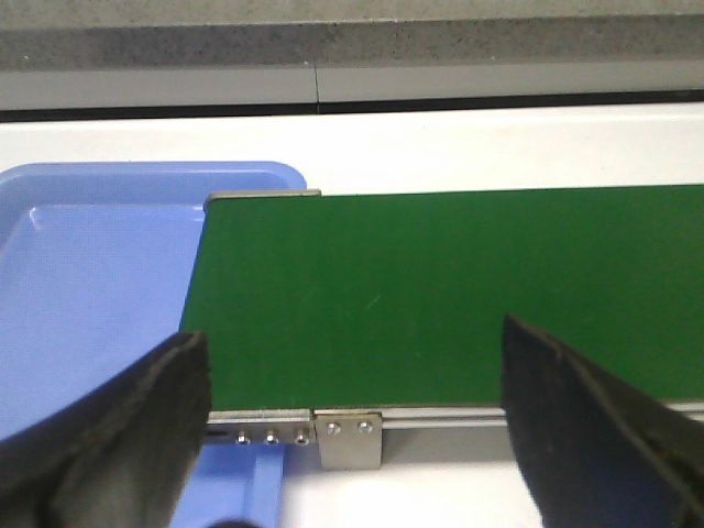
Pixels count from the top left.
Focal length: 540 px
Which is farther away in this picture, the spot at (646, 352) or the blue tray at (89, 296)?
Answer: the blue tray at (89, 296)
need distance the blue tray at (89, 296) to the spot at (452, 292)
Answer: about 265 mm
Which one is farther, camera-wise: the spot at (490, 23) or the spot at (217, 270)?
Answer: the spot at (490, 23)
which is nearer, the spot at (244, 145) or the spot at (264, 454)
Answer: the spot at (264, 454)
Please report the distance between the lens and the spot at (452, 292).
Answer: about 312 mm
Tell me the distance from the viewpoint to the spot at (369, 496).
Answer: about 300 mm
